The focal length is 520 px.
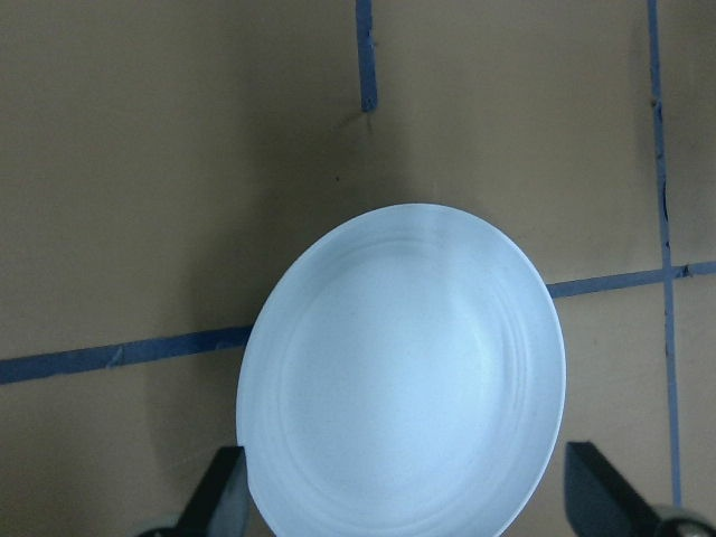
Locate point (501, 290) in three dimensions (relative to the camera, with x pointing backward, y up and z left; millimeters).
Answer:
(-315, -12, -85)

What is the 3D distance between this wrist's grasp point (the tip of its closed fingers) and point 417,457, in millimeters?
149

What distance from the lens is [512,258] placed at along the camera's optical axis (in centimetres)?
30.1

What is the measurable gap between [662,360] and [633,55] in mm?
228

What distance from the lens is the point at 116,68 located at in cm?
23.2

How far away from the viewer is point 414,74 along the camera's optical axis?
298 millimetres

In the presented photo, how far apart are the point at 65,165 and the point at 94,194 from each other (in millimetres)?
16

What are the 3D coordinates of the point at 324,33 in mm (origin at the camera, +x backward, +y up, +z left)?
(-274, 126, 19)

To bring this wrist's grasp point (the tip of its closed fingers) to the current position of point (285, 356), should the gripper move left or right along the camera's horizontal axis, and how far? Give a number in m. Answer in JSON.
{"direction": "left", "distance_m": 0.050}

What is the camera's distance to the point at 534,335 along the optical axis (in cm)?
32.0

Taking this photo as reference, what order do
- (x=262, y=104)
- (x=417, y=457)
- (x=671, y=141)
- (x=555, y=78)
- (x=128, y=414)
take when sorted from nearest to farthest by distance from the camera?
(x=128, y=414) < (x=262, y=104) < (x=417, y=457) < (x=555, y=78) < (x=671, y=141)

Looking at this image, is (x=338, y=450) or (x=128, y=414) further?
(x=338, y=450)

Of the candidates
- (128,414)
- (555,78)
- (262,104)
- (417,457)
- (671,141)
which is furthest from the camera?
(671,141)

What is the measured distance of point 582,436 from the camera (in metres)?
0.359

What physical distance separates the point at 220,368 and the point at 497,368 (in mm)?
168

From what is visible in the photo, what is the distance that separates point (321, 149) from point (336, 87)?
0.035 metres

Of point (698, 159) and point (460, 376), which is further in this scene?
point (698, 159)

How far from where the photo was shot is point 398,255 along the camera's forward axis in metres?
0.290

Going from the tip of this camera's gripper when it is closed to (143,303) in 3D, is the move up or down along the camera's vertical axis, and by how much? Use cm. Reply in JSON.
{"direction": "up", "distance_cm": 4.2}

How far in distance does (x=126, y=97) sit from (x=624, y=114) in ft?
1.078

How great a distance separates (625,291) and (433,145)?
7.40 inches

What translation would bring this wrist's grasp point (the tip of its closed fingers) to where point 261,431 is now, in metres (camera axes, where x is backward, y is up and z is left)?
(-0.089, -0.020, 0.060)

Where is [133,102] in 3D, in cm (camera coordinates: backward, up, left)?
(-23.5, 7.6, 10.3)

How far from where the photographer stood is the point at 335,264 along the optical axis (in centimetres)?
26.8

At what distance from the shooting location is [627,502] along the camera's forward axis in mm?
109

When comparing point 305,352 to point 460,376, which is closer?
point 305,352

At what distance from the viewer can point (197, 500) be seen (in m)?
0.115
